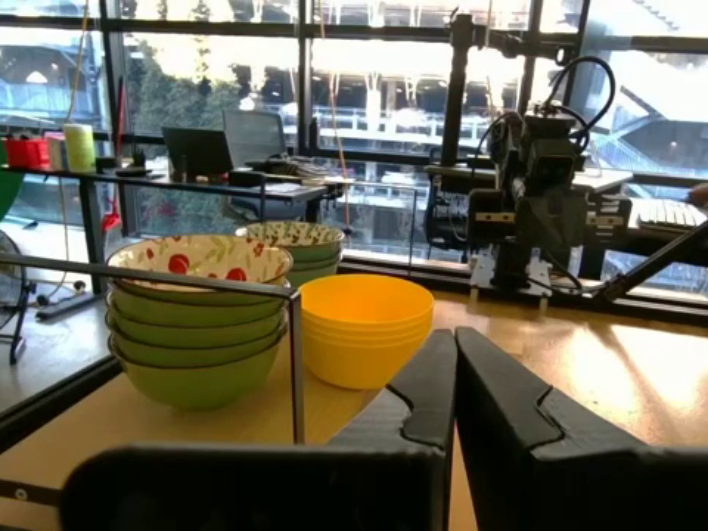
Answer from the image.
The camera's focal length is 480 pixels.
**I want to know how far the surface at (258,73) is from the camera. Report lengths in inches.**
130.3 in

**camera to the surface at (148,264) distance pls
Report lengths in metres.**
0.384 m

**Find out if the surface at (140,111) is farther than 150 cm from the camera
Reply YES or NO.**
YES

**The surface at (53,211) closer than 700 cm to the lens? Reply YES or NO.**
YES

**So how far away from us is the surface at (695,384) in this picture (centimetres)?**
48.7 cm

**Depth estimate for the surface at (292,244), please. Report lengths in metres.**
0.569 m

